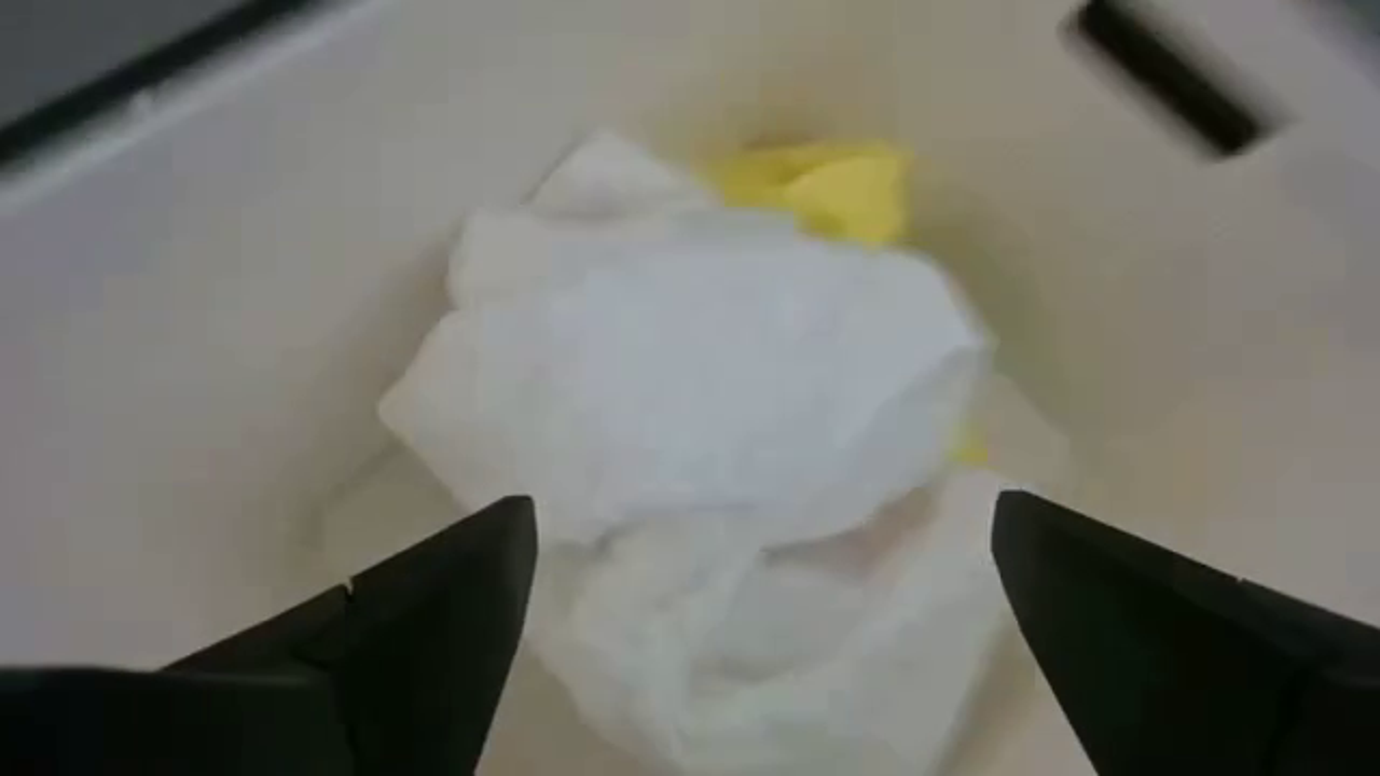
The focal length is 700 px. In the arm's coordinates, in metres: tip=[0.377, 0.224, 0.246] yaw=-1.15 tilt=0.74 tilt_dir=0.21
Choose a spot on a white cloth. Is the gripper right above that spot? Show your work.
White cloth: pixel (712, 410)
Going straight down, the gripper lands at: (667, 585)
Error right in the picture: about 0.010 m
Error up in the picture: about 0.049 m
Picture right, in the arm's axes = (cos(yaw), sin(yaw)) = (cos(-1.15), sin(-1.15)) = (0.408, -0.913)
Picture up, in the arm's axes = (-sin(yaw), cos(yaw)) = (0.913, 0.408)
Move = error right * picture right + error up * picture up = 0.010 * (0.408, -0.913) + 0.049 * (0.913, 0.408) = (0.049, 0.011) m
New position = tip + move = (0.377, 0.224) + (0.049, 0.011) = (0.426, 0.235) m
Length of the move = sqrt(0.049^2 + 0.011^2) = 0.050 m
Lined up (within 0.02 m)? 0.050 >= 0.02, so no
